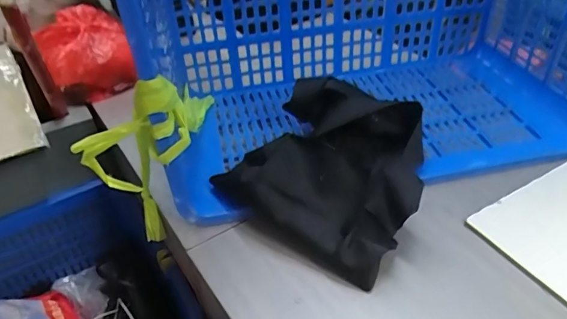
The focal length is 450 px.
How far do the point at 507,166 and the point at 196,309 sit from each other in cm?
48.3

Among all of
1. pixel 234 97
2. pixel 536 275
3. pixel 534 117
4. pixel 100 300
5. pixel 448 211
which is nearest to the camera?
pixel 536 275

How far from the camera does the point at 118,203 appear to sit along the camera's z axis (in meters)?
0.894

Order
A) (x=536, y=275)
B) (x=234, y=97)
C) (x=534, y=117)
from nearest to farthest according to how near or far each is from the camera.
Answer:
(x=536, y=275) < (x=534, y=117) < (x=234, y=97)

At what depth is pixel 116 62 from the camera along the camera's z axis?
82.3 cm

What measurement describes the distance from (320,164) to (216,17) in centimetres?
35.9

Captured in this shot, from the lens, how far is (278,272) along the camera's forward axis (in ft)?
1.728

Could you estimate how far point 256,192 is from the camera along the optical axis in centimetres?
55.6

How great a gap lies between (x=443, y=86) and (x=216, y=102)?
0.401 metres

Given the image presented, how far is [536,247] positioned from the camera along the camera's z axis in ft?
1.757

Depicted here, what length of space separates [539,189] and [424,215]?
166 millimetres

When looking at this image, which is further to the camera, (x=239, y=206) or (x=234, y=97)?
(x=234, y=97)

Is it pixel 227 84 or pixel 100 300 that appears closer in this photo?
pixel 227 84

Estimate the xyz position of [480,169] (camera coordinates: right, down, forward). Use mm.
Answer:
(276, 14, 634)

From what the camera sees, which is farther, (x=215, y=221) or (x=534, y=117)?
(x=534, y=117)

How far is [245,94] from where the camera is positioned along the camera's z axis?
2.643ft

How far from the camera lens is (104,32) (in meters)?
0.851

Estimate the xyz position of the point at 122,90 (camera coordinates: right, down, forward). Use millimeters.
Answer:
(-304, -131, 854)

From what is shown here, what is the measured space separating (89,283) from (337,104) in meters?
0.653

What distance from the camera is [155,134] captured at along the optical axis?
0.490 metres

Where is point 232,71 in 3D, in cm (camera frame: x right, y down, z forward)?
(-9.1, -15.6, 79.8)

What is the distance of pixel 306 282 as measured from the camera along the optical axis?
51.7 cm

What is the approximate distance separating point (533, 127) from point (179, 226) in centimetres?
54.6
